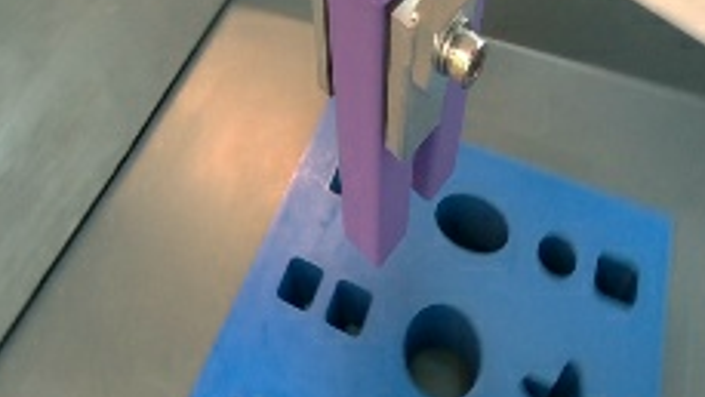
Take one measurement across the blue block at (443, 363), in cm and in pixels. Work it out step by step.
True span: about 23.7 cm
Edge pixels: (216, 347), (658, 379)
Span in the image = sqrt((658 - 216)^2 + (379 - 347)^2) = 443 px
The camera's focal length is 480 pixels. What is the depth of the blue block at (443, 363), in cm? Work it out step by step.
Depth = focal length * true span / span in the image = 480 * 23.7 / 443 = 25.7 cm
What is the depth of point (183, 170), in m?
0.399
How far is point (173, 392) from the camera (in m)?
0.317
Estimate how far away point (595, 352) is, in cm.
25.3
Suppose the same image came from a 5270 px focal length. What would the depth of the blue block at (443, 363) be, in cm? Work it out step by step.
Depth = focal length * true span / span in the image = 5270 * 23.7 / 443 = 281.9 cm
